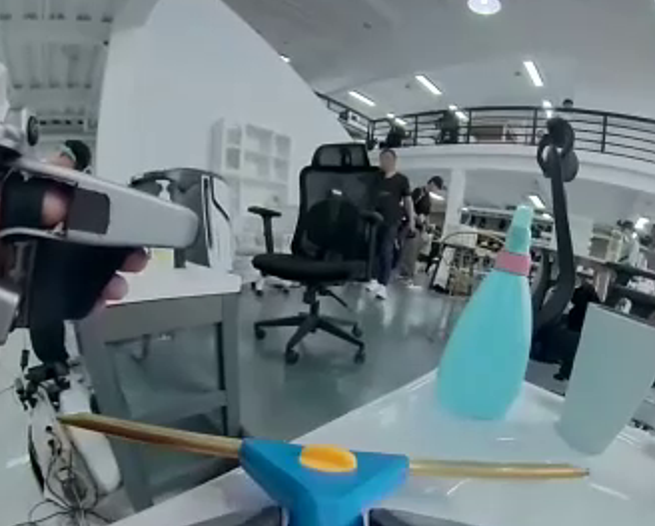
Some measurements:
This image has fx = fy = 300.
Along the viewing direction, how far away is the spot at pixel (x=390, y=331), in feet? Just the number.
7.0
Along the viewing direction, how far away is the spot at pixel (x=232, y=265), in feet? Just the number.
9.4
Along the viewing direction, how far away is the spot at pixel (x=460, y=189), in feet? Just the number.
20.0
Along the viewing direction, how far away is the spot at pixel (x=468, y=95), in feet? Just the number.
20.4
